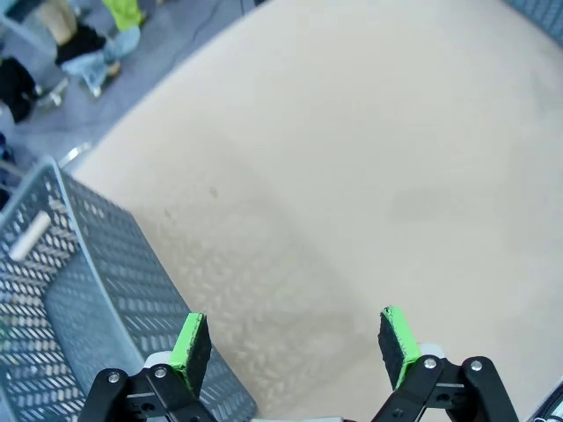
Between pixel (104, 231) and pixel (98, 312), the one that lies farther from the camera is pixel (98, 312).
From the lens, pixel (261, 72) is about 36.0 cm away.
The distance between the lens and pixel (430, 28) is 32.9 cm.
The distance from the camera to pixel (415, 38) is 32.9 cm.
